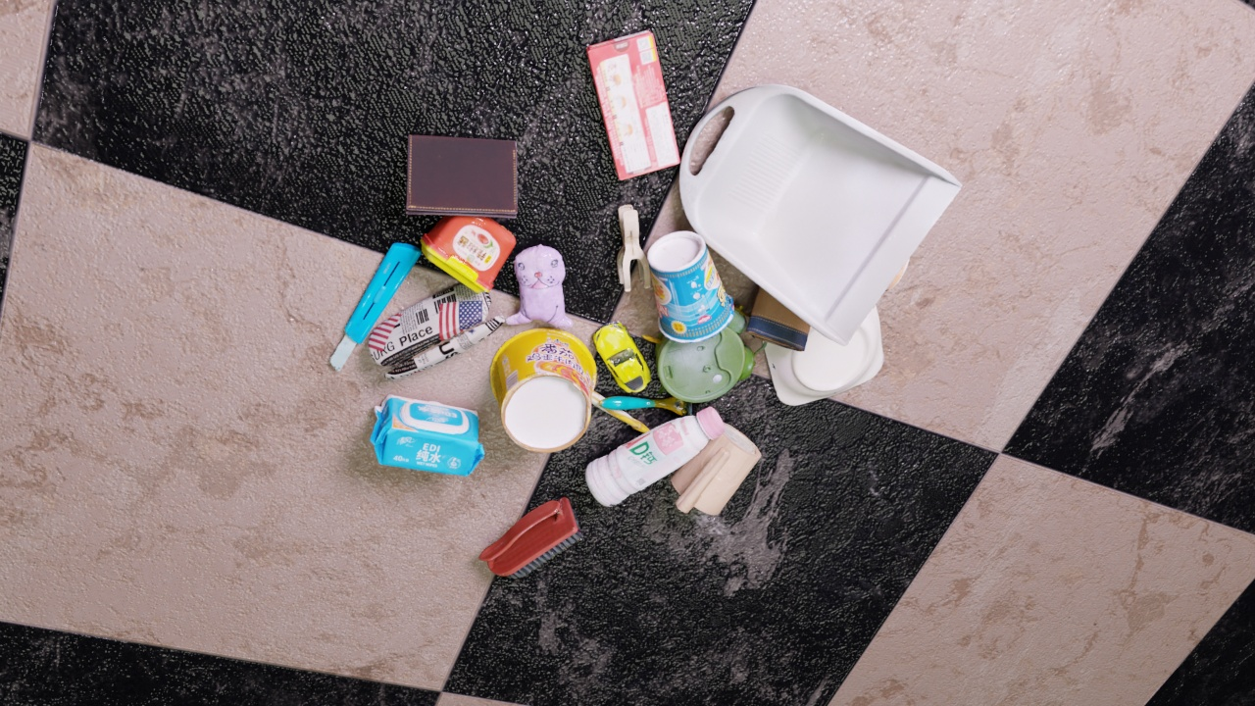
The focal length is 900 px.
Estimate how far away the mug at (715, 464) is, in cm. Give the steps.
Edge pixels: (750, 439), (679, 510)
Physical size ≈ 13.7 cm
Apparent size = √((750 − 679)² + (510 − 439)²) = 100 px
Depth = focal length × physical size / apparent size = 900 × 13.7 / 100 = 123.3 cm
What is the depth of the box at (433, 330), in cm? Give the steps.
Edge pixels: (372, 358), (490, 297)
Physical size ≈ 16.1 cm
Apparent size = √((490 − 372)² + (358 − 297)²) = 133 px
Depth = focal length × physical size / apparent size = 900 × 16.1 / 133 = 108.9 cm
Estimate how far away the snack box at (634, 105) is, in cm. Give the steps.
Edge pixels: (619, 37), (651, 172)
Physical size ≈ 15.8 cm
Apparent size = √((651 − 619)² + (172 − 37)²) = 139 px
Depth = focal length × physical size / apparent size = 900 × 15.8 / 139 = 102.3 cm
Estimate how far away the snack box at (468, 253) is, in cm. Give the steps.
Edge pixels: (421, 236), (493, 286)
Physical size ≈ 10.0 cm
Apparent size = √((493 − 421)² + (286 − 236)²) = 88 px
Depth = focal length × physical size / apparent size = 900 × 10.0 / 88 = 102.3 cm
